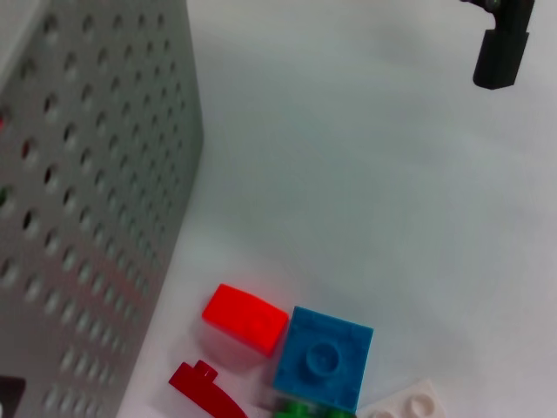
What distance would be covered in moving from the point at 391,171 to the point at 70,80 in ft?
0.55

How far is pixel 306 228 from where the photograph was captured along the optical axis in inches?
9.22

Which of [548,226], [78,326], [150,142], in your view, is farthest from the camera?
[548,226]

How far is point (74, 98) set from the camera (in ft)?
0.37

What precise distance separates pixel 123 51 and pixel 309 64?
0.502 feet

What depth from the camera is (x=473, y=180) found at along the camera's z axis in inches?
9.59

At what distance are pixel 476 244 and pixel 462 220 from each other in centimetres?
1.2

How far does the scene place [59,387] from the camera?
0.14 m

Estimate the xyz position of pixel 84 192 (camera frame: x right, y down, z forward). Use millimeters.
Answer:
(-44, -5, 126)

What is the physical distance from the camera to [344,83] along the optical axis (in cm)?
26.4

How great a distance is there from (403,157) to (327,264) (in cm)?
6.4

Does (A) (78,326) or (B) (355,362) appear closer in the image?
(A) (78,326)

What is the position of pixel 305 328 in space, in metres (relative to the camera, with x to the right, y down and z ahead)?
(0.013, 0.046, 0.208)

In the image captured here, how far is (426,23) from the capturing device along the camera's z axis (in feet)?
0.92

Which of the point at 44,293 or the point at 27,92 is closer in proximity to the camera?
the point at 27,92

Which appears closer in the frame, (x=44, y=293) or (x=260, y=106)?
(x=44, y=293)

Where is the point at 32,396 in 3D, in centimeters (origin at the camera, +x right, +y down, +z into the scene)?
(-5.5, 4.2, 12.3)

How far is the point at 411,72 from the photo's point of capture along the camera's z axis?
26.7cm

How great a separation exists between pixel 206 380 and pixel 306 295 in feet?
0.18

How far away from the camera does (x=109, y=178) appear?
137 millimetres

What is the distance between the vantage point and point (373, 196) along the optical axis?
24.1cm

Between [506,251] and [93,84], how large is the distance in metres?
0.18

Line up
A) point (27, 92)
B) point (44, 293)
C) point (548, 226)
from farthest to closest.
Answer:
point (548, 226) → point (44, 293) → point (27, 92)
